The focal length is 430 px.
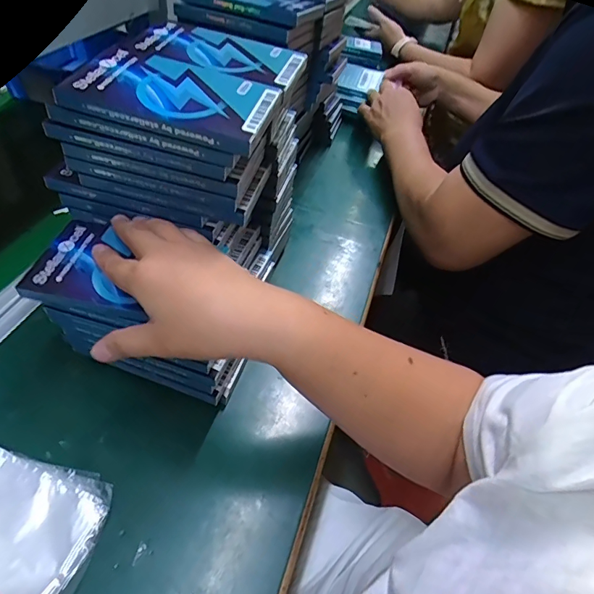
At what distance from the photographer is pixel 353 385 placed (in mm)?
271

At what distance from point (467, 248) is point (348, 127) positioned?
1.212 feet

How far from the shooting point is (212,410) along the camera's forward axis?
360 millimetres

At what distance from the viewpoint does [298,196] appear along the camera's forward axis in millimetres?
588

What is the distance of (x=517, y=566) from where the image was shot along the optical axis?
0.187 metres

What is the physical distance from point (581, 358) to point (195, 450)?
0.607 m

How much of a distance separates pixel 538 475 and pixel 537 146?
0.985ft

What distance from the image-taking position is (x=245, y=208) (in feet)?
1.078

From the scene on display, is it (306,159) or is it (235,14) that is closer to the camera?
(235,14)

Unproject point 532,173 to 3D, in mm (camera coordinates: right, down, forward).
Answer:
(211, -111, 383)

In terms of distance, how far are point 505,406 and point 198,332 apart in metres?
0.188

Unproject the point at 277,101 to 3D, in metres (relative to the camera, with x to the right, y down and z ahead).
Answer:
(-0.015, -0.142, 0.311)

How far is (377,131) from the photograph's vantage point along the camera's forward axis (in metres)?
0.655

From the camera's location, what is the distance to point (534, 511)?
7.79 inches

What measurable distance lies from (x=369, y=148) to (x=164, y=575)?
66.4 centimetres

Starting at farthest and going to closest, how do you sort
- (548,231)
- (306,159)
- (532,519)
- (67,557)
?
1. (306,159)
2. (548,231)
3. (67,557)
4. (532,519)

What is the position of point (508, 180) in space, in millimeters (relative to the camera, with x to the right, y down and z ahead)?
(200, -111, 403)

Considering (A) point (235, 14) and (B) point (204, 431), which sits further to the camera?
(A) point (235, 14)

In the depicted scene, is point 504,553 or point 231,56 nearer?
point 504,553

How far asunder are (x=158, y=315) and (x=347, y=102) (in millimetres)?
603

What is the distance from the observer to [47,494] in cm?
28.9

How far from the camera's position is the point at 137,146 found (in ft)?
0.969

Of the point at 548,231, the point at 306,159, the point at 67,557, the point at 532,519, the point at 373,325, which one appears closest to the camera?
the point at 532,519
